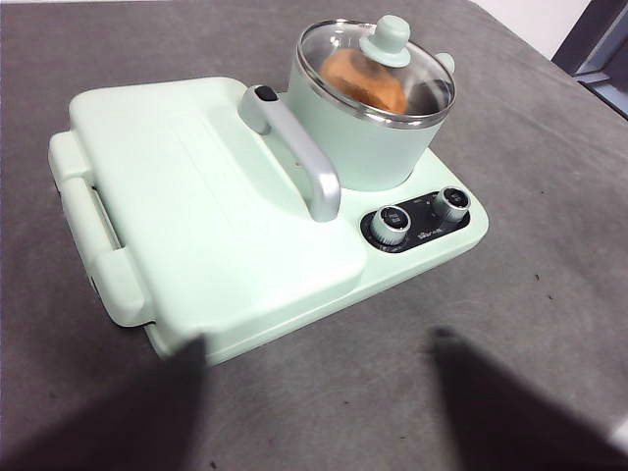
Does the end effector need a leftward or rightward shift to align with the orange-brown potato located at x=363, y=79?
Right
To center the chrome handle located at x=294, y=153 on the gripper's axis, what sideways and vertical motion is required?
0.9 inches to the left, 0.4 inches up
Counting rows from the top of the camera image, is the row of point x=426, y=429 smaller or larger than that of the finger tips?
Larger
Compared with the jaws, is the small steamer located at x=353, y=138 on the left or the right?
Right
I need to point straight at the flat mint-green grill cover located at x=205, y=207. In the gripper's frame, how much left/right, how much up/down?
3.5 inches to the left, 1.1 inches down
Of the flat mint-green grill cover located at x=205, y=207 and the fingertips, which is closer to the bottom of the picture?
The fingertips
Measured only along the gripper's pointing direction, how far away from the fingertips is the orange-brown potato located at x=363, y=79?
Approx. 13.2 inches
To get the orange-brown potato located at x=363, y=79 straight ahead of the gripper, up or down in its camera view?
Up
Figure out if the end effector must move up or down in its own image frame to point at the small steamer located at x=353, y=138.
Up
